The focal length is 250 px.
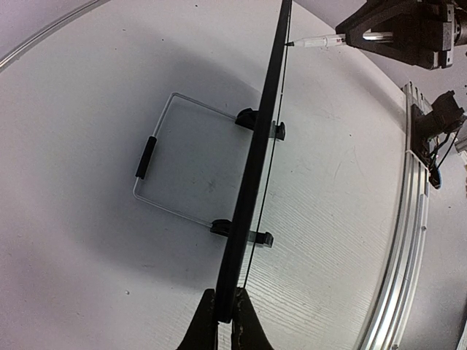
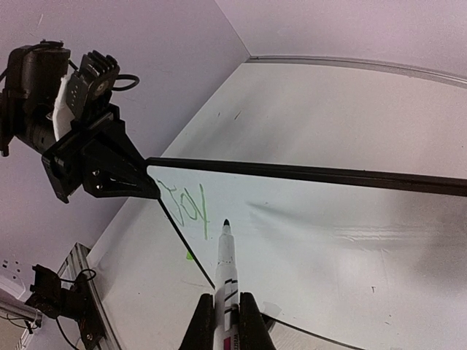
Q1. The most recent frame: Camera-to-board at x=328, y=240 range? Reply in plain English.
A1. The board at x=328, y=240 sits 5.1 inches from the camera.

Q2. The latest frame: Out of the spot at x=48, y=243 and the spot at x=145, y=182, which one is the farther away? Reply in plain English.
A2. Of the spot at x=48, y=243 and the spot at x=145, y=182, the more distant from the viewpoint is the spot at x=48, y=243.

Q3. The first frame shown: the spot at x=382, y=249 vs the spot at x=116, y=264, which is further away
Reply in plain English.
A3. As for the spot at x=382, y=249 and the spot at x=116, y=264, the farther away is the spot at x=382, y=249.

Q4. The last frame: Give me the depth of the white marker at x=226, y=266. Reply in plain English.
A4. The depth of the white marker at x=226, y=266 is 4.3 inches.

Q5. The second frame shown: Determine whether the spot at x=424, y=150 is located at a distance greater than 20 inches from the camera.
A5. No.

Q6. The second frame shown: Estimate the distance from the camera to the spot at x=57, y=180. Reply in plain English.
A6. Along the camera's viewing axis, the spot at x=57, y=180 is 7.6 inches out.

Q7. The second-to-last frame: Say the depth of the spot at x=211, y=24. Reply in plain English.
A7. Looking through the camera, the spot at x=211, y=24 is about 16.7 inches away.

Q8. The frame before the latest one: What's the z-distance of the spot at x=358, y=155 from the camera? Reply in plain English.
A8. The spot at x=358, y=155 has a depth from the camera of 16.2 inches.

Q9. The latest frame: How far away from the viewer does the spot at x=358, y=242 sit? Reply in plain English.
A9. The spot at x=358, y=242 is at a depth of 4.6 inches.

